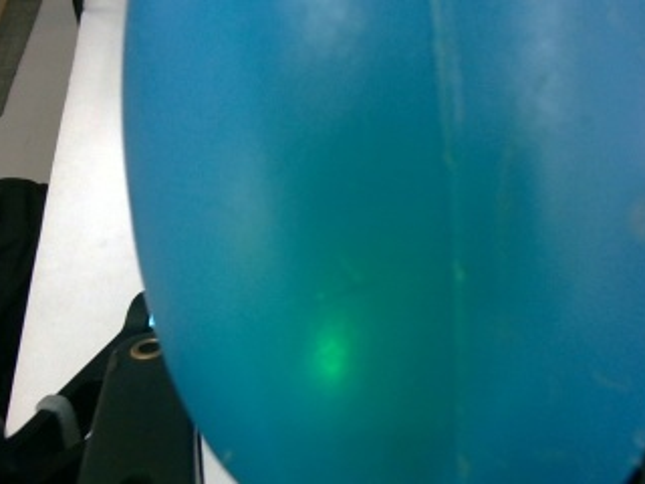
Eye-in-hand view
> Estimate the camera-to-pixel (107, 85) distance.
31.2 cm.
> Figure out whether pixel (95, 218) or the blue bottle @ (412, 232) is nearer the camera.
The blue bottle @ (412, 232).
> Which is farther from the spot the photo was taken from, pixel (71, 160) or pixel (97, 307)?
Pixel (71, 160).
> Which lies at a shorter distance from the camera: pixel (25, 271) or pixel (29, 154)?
Pixel (25, 271).
